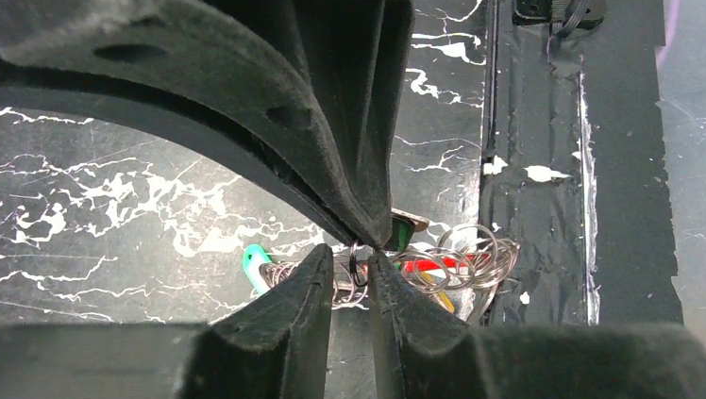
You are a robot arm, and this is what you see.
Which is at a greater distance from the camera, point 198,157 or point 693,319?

Farther: point 198,157

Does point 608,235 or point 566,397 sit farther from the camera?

Looks like point 608,235.

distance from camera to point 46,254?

I'd say 30.5 cm.

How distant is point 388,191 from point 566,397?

approx 11.2 cm

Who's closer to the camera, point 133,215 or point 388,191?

point 388,191

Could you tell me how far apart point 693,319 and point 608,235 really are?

Approximately 6.9 cm.

